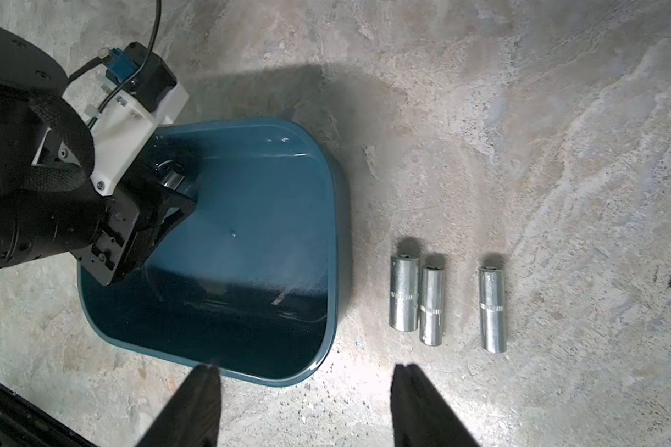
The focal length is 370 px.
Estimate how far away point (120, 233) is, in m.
0.261
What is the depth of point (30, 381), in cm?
46.3
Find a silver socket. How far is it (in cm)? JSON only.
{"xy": [401, 266], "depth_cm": 24.9}
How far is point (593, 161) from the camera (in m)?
0.218
